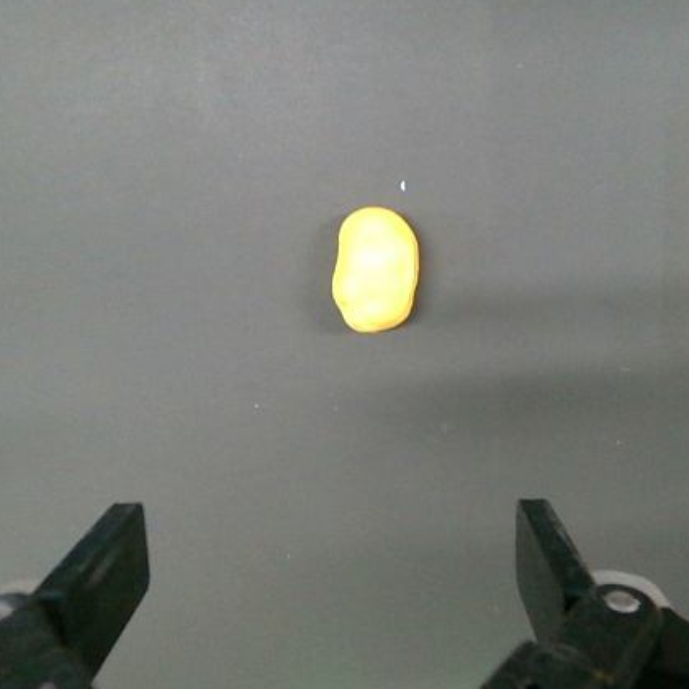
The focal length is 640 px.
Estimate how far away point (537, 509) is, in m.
0.14
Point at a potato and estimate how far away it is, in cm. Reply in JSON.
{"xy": [378, 269], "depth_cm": 45.5}
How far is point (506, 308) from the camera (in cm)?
50.5
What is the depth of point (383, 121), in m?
0.47
